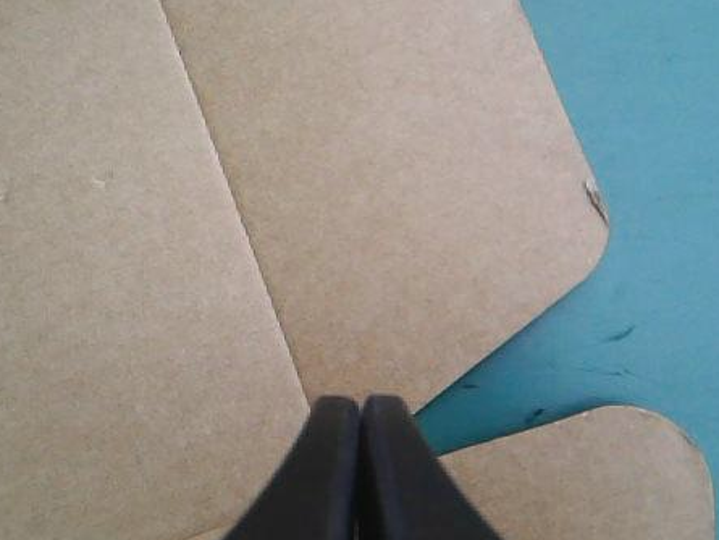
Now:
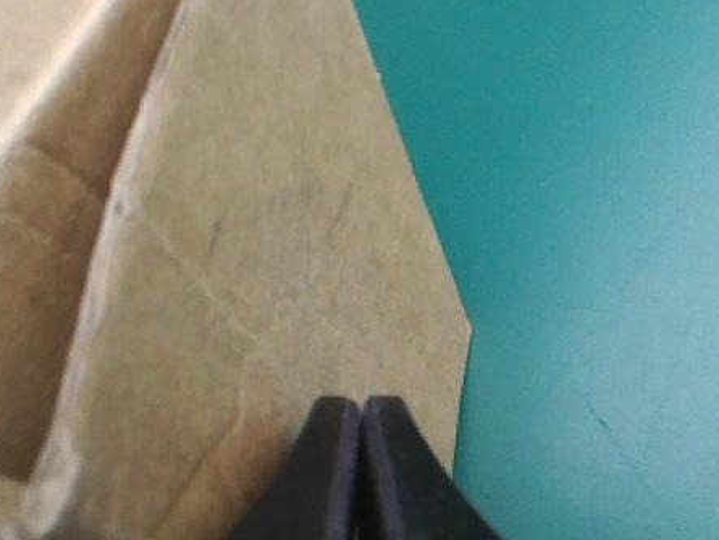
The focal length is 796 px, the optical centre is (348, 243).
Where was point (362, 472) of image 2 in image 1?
on the gripper
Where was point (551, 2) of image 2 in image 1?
out of view
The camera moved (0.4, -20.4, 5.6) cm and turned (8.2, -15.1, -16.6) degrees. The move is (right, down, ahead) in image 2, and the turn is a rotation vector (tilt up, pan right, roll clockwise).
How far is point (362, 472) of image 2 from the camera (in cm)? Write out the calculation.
Match in image 1: it moves with the camera, so can't triangulate
Estimated depth ≈ 10.1 cm
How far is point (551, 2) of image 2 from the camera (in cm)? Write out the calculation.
Match in image 1: out of view, so can't triangulate
Estimated depth ≈ 29.3 cm
